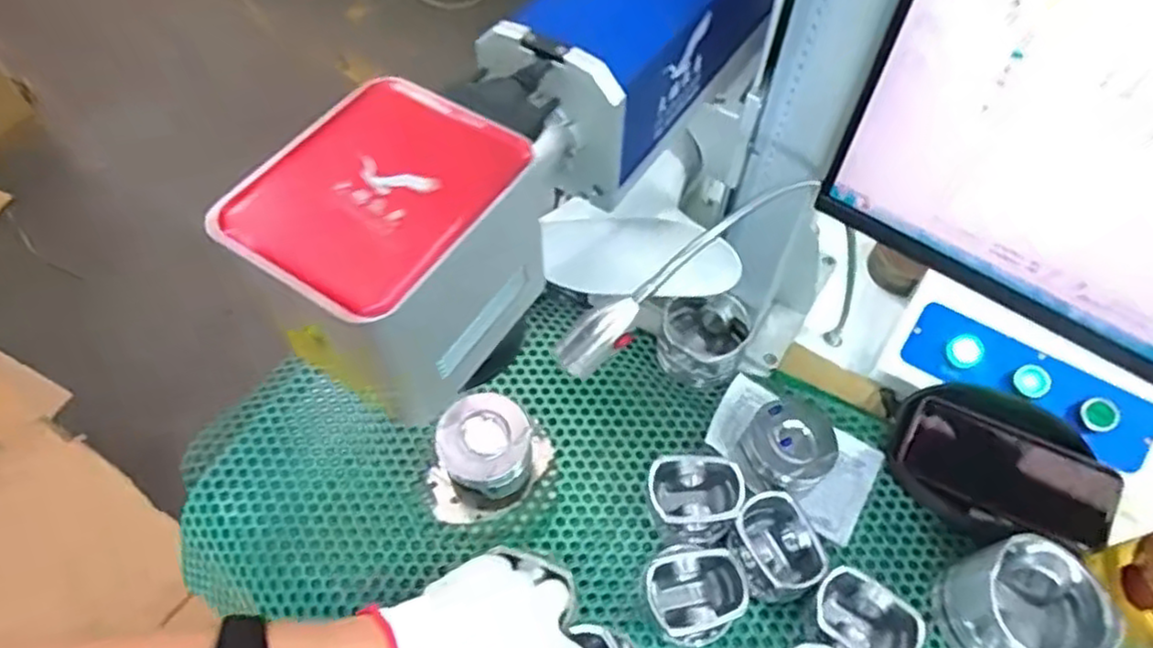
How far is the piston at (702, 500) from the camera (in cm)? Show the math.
Opposite edges: (646, 497), (746, 497)
Physical span ~ 8.4 cm
Span in the image = 746 - 646 = 100 px
Focal length ~ 710 px
Distance = focal length * physical span / span in the image = 710 * 8.4 / 100 = 59.6 cm
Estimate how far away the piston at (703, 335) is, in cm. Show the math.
Opposite edges: (656, 335), (751, 335)
Physical span ~ 9.3 cm
Span in the image = 751 - 656 = 95 px
Distance = focal length * physical span / span in the image = 710 * 9.3 / 95 = 69.5 cm
